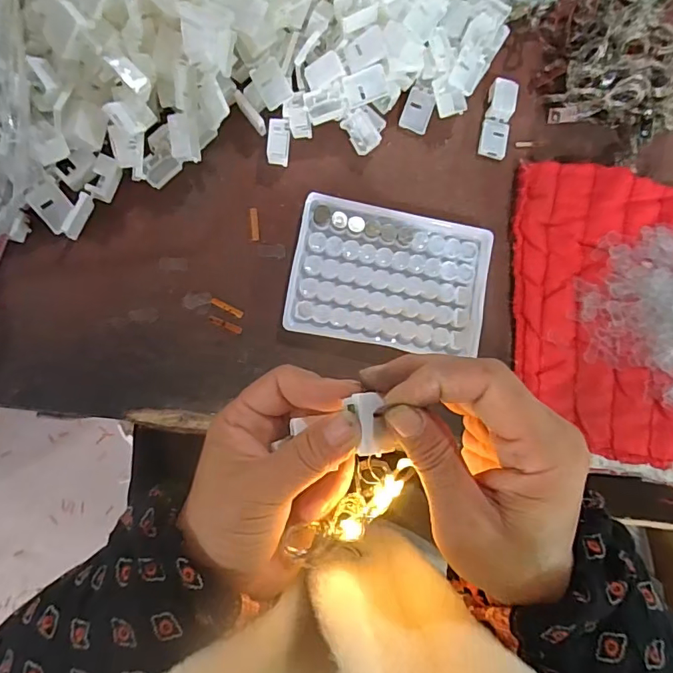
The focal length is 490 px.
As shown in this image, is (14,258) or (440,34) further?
(440,34)

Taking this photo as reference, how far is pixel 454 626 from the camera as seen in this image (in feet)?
0.72

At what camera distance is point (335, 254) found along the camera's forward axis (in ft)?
1.07

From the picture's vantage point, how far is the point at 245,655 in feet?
0.70

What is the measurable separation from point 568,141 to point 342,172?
172mm

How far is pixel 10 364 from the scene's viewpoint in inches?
11.44

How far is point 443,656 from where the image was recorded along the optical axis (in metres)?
0.20

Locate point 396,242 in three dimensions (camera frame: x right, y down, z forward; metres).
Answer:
(0.041, -0.064, 0.334)

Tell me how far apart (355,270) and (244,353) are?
9.2 cm

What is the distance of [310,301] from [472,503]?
16.9cm

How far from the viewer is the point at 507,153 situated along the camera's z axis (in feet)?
1.18

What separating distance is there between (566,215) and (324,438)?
0.836 ft

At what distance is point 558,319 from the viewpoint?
13.33 inches

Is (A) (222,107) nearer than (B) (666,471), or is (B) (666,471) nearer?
(A) (222,107)

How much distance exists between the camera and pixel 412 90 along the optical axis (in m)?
0.35

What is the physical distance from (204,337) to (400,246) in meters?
0.14

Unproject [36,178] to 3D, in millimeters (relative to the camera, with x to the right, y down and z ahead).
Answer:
(-178, -93, 286)

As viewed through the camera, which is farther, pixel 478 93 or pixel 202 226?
pixel 478 93

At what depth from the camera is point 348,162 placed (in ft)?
1.12

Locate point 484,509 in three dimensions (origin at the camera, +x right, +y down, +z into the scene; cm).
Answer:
(6.0, 7.0, 19.7)

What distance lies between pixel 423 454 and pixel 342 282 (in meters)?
0.15
